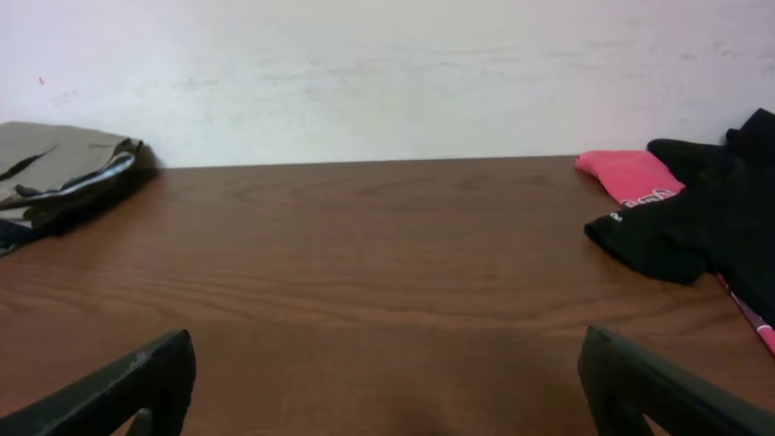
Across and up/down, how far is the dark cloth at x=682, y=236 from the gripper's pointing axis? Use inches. right: 10.5; down: 3.6
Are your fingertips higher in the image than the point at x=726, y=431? yes
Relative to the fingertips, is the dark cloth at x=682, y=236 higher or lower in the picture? higher
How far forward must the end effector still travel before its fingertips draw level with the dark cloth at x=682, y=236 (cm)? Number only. 24.2
